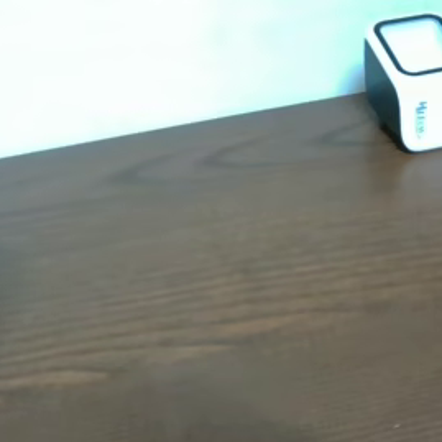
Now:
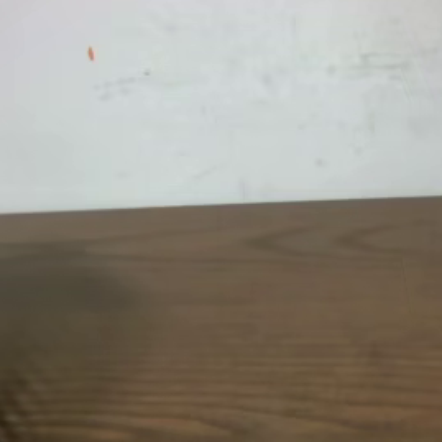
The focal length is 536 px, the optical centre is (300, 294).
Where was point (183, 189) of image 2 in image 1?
[28, 134]
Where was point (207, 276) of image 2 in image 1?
[67, 222]
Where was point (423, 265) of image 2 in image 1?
[289, 175]
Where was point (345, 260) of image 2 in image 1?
[211, 182]
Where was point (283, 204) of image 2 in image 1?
[142, 134]
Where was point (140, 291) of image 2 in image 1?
out of view
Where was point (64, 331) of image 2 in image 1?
out of view
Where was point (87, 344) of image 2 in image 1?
out of view
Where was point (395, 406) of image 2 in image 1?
[270, 316]
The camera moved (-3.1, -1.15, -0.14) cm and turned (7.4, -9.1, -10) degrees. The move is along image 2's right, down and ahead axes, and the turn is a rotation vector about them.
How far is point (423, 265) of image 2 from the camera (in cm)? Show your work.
Same point in image 1: (289, 175)
Lens distortion: small
With the camera's turn undone = (289, 175) rotated by (-7.4, 9.1, 10) degrees = (388, 252)
Shift in x = 388 − 423 = -35 px
Pixels from centre = 388 − 300 = 88 px
Depth = (focal length × move right − pixels from centre × move ahead) ÷ shift = (536 × (-3.1) − 88 × (-0.14)) ÷ (-35) = (-1661.6 − (-12.32)) ÷ (-35) = -1649.28 ÷ (-35) = 47.1 cm
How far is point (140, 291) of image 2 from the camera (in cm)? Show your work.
Same point in image 1: out of view, so can't triangulate
Depth by eye ≈ 45.5 cm
